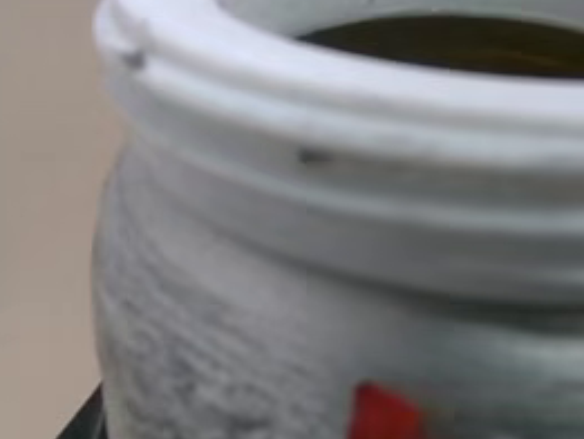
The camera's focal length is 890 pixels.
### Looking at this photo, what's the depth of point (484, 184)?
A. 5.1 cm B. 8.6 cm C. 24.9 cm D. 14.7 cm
A

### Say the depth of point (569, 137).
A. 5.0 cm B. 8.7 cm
A

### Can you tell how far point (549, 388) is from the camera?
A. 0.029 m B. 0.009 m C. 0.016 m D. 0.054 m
D

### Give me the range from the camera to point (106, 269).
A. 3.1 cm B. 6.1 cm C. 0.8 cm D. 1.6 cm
B

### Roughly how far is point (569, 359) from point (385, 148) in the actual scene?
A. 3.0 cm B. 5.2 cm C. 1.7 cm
C

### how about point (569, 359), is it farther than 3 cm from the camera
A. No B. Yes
B

